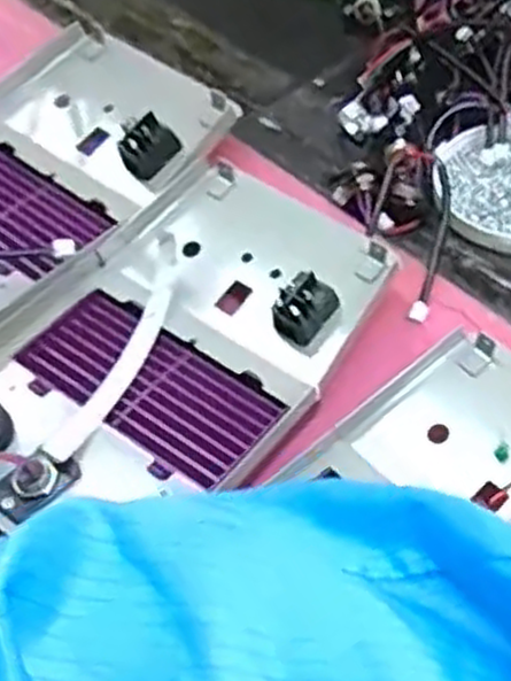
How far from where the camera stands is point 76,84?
598 mm

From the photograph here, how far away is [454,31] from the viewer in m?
0.57

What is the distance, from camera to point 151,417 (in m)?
0.45

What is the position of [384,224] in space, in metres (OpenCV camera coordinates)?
(0.078, -0.069, 0.515)

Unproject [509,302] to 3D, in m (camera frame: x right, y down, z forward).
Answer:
(0.145, -0.022, 0.479)

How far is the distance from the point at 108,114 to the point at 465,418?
0.31 metres

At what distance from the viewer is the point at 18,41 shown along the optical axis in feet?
2.28

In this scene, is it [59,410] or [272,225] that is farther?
[272,225]

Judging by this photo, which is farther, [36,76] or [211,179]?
[36,76]

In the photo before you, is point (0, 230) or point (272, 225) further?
point (0, 230)

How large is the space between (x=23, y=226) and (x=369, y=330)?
220mm

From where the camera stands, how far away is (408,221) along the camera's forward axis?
51.5 cm

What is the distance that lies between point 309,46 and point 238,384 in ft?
1.06

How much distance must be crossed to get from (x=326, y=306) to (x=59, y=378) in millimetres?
141

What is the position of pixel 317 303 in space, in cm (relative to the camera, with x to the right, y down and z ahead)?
(3.3, -1.8, 44.2)

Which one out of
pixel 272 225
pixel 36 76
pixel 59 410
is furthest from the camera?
pixel 36 76

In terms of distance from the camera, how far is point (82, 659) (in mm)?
216

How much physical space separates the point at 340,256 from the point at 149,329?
10.9 cm

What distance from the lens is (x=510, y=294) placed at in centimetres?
48.4

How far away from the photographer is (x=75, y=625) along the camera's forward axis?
0.721 feet

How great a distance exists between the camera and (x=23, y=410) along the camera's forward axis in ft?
1.46

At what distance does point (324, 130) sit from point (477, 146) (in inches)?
4.00

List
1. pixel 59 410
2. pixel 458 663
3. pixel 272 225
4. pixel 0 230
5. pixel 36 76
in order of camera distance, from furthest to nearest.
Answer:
1. pixel 36 76
2. pixel 0 230
3. pixel 272 225
4. pixel 59 410
5. pixel 458 663
